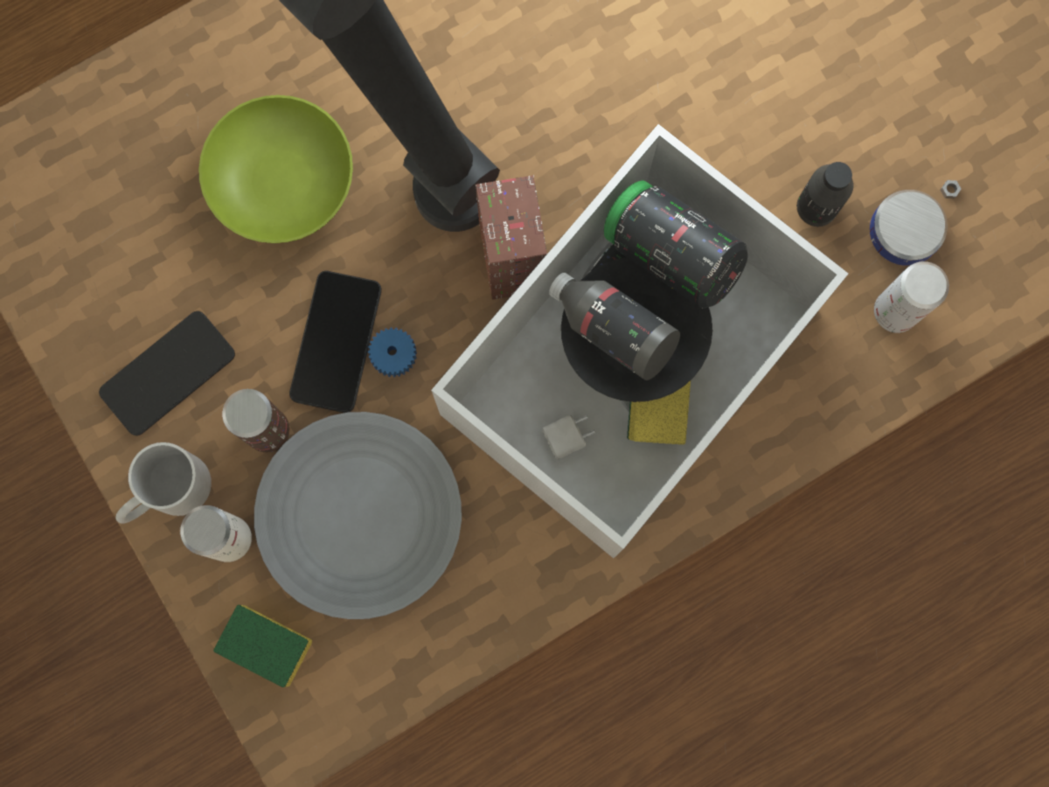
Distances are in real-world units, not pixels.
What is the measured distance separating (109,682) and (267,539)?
0.900 m

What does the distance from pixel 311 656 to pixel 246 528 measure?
0.163 metres

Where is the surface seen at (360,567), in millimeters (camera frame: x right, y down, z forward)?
(-187, 199, 1705)

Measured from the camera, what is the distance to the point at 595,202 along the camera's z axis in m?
1.605

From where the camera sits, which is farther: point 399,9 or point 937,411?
point 937,411

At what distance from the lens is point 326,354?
1.742 m

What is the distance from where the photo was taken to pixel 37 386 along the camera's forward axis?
2528mm

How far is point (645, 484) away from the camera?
5.650 ft

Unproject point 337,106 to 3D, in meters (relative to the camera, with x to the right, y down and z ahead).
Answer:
(-0.225, -0.346, 1.801)

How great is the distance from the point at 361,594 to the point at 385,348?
28.3cm

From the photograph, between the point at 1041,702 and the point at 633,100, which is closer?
the point at 633,100

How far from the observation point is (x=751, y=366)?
1745 mm

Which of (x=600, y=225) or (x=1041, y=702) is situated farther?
(x=1041, y=702)

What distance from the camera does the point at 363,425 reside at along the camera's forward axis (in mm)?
1718

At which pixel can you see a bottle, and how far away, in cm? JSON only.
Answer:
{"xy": [825, 194], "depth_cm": 168.1}

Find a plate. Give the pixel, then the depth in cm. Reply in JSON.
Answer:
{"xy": [357, 515], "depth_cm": 171.5}

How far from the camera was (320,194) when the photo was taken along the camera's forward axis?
1777 mm

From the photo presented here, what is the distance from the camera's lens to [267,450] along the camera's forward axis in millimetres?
1713

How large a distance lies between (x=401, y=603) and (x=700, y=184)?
0.575 metres
